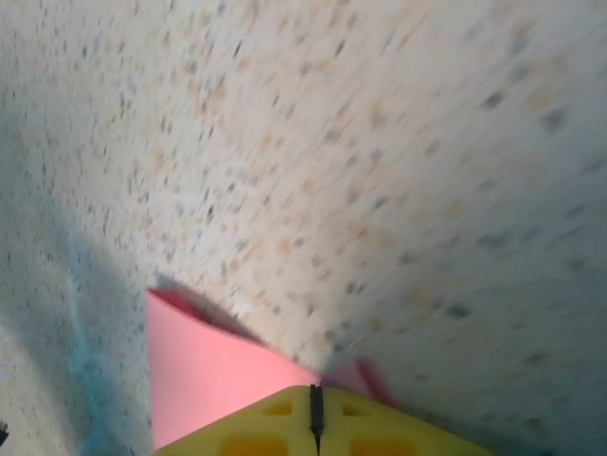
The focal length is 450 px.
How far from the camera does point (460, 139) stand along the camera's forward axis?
0.218ft

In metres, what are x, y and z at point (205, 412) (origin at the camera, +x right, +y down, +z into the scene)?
(-0.027, 0.051, 0.122)

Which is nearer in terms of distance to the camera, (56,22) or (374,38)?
(374,38)

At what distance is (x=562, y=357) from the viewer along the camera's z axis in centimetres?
6.1

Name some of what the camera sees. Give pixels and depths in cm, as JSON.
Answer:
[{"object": "paper", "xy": [203, 371], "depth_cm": 12.0}]

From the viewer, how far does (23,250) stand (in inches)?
8.76

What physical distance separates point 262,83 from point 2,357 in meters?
0.294

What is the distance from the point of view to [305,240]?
9.1cm

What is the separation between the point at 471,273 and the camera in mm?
68

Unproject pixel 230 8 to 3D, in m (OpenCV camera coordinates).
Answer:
(-0.015, -0.046, 0.096)

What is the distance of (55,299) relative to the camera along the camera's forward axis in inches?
7.92

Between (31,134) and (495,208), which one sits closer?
(495,208)

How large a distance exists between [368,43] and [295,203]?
33 mm

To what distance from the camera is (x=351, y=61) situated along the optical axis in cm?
7.8

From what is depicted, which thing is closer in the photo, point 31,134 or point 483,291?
point 483,291

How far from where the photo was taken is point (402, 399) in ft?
0.264

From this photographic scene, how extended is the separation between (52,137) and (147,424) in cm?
11.3

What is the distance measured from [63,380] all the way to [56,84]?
0.135 metres
